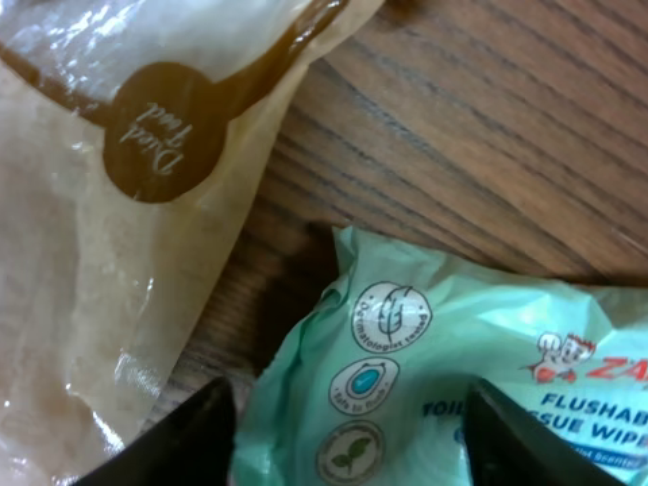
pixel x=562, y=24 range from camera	10.4 cm.
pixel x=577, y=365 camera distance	9.6 cm.
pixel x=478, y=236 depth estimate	11.2 cm.
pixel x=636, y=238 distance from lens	11.8 cm.
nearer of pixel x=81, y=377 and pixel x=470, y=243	Pixel x=81, y=377.
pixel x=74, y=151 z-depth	7.4 cm.
